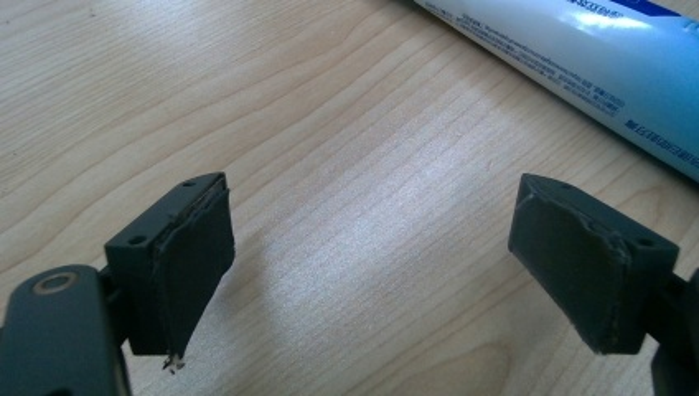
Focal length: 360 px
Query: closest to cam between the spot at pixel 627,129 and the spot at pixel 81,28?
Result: The spot at pixel 627,129.
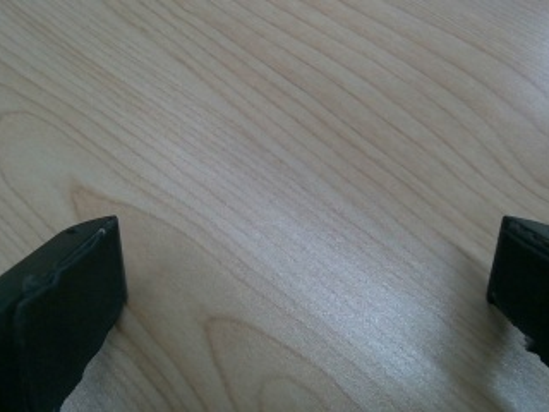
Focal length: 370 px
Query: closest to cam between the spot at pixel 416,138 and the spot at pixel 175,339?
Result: The spot at pixel 175,339.
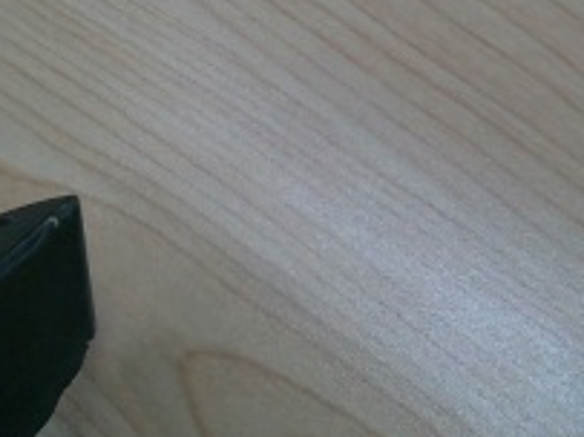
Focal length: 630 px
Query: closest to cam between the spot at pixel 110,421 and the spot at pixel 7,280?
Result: The spot at pixel 7,280.
